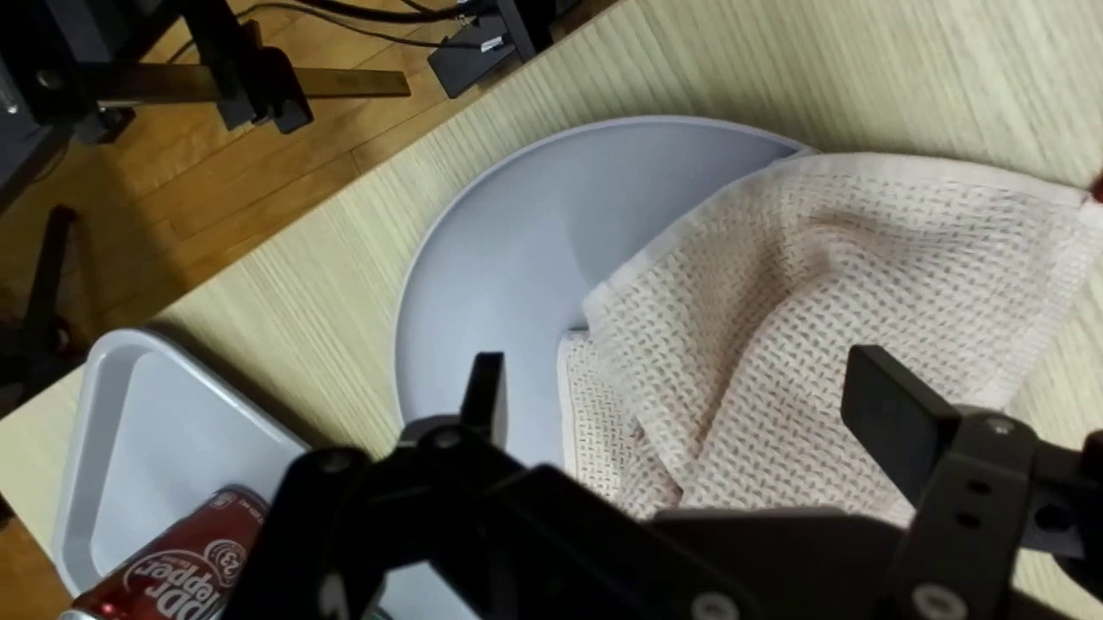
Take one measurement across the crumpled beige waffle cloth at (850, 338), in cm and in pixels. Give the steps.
Actual span ≈ 16.0 cm
Opposite edges: (584, 329), (1048, 345)
Span in the image = √((1048 − 584)² + (345 − 329)²) = 464 px
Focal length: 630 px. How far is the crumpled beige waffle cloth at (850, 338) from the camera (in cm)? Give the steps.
Depth = focal length × actual span / span in the image = 630 × 16.0 / 464 = 21.7 cm
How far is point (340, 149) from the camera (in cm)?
113.5
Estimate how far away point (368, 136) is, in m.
1.109
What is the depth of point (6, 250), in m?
1.497
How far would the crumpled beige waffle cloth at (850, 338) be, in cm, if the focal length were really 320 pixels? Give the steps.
Depth = focal length × actual span / span in the image = 320 × 16.0 / 464 = 11.0 cm
